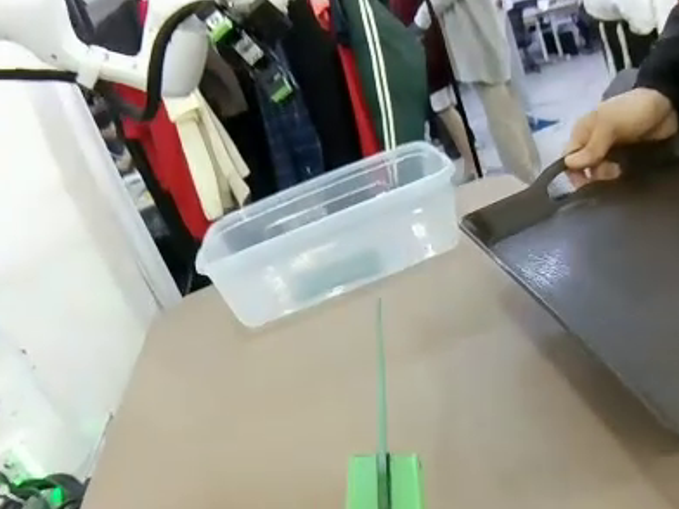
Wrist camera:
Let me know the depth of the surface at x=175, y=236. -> 90 inches
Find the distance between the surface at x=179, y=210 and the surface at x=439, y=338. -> 68 inches
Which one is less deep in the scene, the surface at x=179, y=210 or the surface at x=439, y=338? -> the surface at x=439, y=338
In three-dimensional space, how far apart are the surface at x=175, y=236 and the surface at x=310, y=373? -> 70 inches
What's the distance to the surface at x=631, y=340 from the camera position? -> 15 inches
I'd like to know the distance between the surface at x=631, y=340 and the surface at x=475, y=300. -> 10 inches
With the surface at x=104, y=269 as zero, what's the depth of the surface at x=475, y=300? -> -51 inches
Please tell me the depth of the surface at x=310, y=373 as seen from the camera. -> 24 inches
